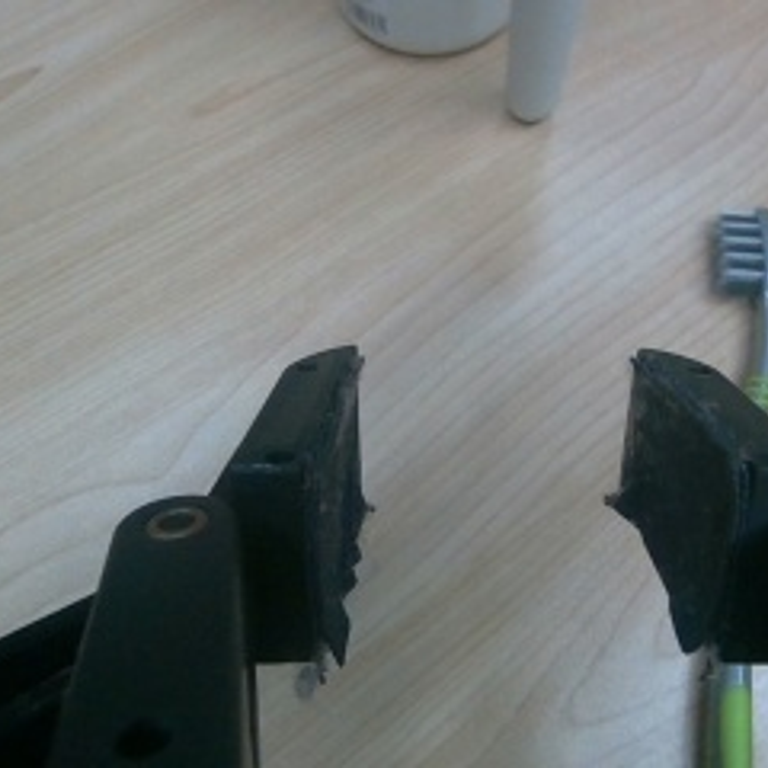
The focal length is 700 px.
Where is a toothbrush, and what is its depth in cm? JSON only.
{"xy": [744, 232], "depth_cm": 20.5}
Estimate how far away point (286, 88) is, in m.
0.242
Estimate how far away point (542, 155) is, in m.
0.229
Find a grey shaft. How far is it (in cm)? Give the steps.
Location: (532, 33)
Edge pixels: (511, 58), (568, 61)
Apparent size = sqrt((568 - 511)**2 + (61 - 58)**2) = 57 px
Actual size ~ 1.7 cm
Depth = focal length * actual size / apparent size = 700 * 1.7 / 57 = 20.9 cm
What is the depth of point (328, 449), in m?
0.085
